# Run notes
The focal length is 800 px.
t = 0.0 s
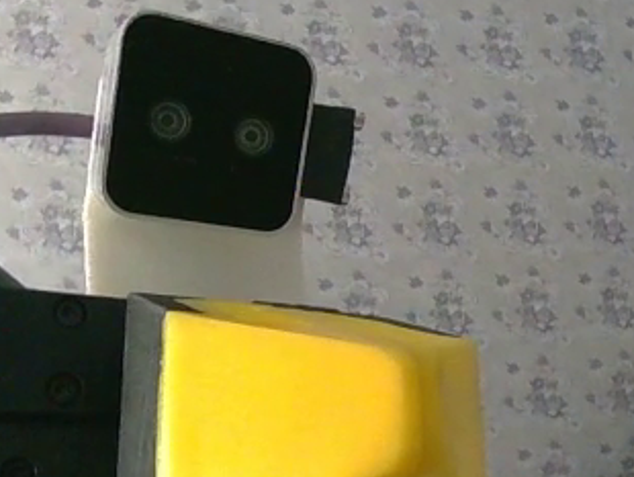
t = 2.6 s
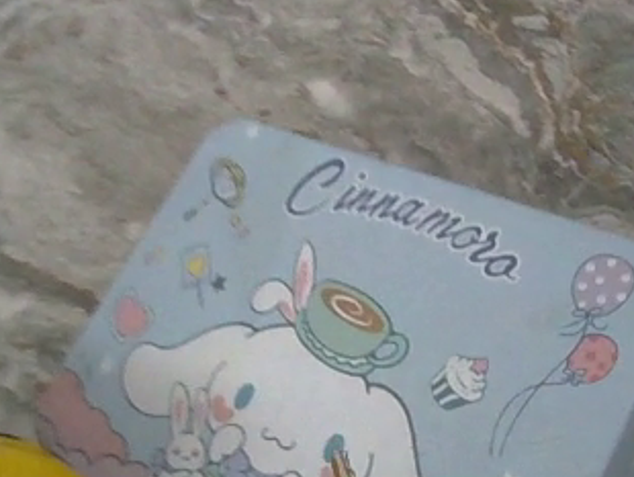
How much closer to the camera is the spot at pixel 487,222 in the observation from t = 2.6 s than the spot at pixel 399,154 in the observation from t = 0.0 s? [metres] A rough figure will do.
0.55
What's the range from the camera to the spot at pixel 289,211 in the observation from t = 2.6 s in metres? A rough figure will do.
0.26
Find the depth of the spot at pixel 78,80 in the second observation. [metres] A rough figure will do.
0.48
